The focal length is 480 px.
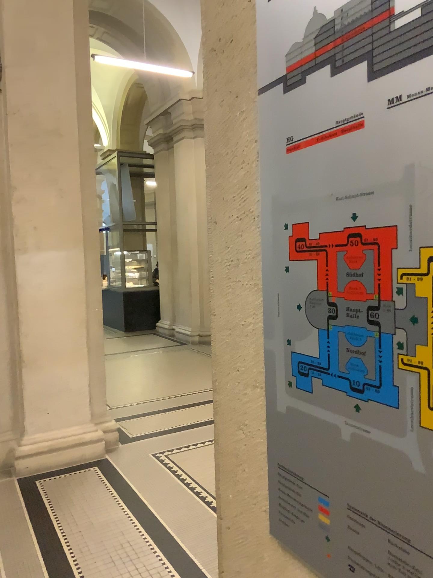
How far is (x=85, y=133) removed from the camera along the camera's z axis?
4.06 m

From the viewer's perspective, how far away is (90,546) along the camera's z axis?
2.76 meters

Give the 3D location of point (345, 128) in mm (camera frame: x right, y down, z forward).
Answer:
(164, -194, 607)

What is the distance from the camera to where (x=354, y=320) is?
2.01 feet

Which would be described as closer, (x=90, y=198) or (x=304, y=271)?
(x=304, y=271)

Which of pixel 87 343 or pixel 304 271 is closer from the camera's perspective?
pixel 304 271

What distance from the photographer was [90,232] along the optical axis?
422 centimetres

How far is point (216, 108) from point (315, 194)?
33 cm

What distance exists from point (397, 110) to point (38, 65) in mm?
3932

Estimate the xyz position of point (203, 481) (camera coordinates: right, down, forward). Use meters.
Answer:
(-0.09, 1.47, 3.57)

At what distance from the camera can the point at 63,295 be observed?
3.97m

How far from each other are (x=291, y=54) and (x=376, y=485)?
1.95 ft

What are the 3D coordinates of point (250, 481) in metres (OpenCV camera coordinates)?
(0.06, 0.36, 0.87)

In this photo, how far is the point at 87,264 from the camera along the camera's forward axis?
4.19 metres

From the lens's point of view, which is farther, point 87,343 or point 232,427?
point 87,343

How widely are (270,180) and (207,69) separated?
1.04 ft

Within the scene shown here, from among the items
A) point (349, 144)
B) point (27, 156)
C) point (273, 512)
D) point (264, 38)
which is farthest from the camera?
point (27, 156)

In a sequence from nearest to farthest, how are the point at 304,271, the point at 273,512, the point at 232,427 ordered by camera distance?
the point at 304,271, the point at 273,512, the point at 232,427

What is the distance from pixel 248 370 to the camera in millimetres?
857

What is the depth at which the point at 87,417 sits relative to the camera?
13.4 ft

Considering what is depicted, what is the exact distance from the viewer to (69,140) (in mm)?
3918

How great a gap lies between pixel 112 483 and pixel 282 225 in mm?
3292

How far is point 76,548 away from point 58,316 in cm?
180
